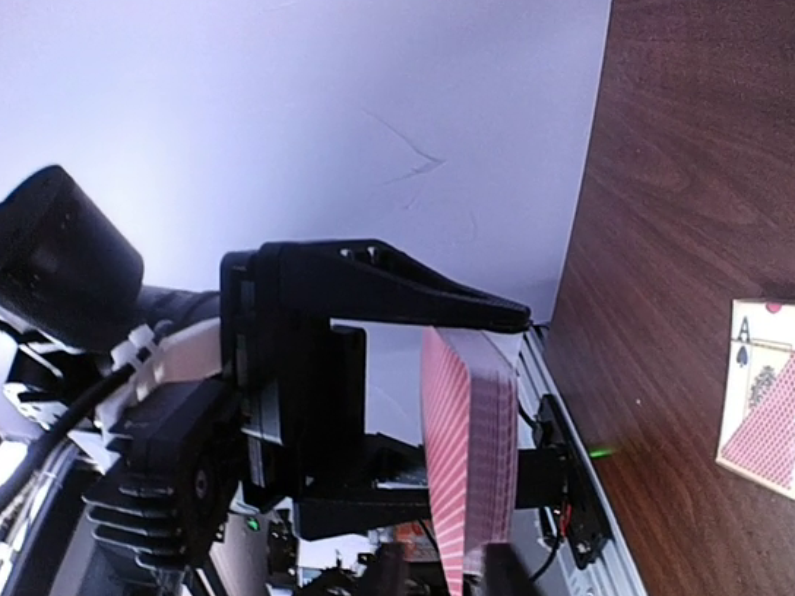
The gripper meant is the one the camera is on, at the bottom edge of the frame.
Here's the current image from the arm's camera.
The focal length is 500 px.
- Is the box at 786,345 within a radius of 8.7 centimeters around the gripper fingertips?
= no
